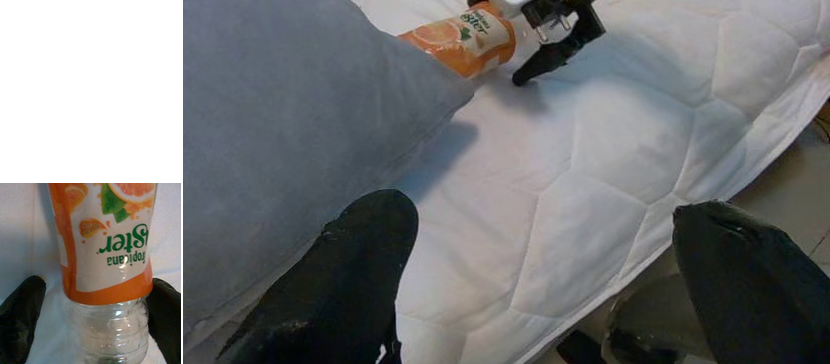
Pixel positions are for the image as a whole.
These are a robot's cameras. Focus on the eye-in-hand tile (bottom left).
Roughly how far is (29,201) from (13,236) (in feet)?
0.071

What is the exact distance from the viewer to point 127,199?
6.3 cm

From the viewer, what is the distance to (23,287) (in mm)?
74

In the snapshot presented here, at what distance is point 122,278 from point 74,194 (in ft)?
0.133

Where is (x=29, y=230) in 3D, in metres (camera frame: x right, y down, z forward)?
(-0.037, -0.026, 0.090)

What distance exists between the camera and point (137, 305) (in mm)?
79

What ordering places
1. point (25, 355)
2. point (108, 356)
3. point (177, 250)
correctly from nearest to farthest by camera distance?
point (25, 355)
point (108, 356)
point (177, 250)

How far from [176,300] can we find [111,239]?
4.1 cm

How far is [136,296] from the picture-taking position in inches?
2.94

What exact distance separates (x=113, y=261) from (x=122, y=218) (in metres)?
0.018

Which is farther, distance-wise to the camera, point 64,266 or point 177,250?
point 177,250

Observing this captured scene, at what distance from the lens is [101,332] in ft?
0.269

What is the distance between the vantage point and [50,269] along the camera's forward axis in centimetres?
10.1

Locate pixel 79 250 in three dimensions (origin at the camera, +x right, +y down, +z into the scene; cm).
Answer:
(-0.5, -1.0, 6.7)

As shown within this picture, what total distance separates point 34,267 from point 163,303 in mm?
77

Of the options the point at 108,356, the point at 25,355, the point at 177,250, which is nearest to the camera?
the point at 25,355

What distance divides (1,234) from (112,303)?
7.2 centimetres

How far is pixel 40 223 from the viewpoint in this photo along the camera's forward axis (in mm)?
90

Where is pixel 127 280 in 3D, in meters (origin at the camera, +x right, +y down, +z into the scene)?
(0.016, 0.003, 0.071)

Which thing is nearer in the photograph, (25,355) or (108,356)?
(25,355)

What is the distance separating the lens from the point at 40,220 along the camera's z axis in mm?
90

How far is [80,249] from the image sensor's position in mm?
67

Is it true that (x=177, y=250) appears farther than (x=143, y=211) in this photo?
Yes
